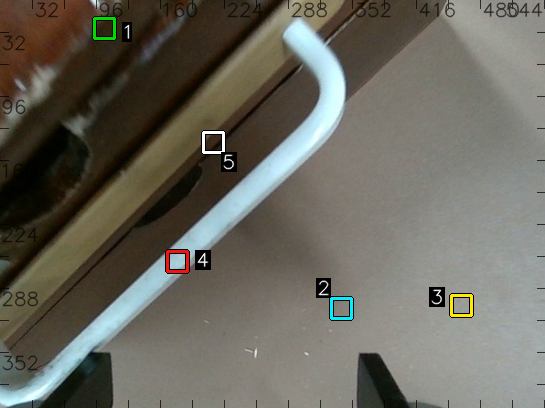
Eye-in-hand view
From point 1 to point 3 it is 25.3 centimeters.
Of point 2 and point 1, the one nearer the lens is point 1.
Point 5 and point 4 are 5.2 centimeters apart.
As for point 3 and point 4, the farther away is point 3.
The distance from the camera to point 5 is 15.4 centimeters.
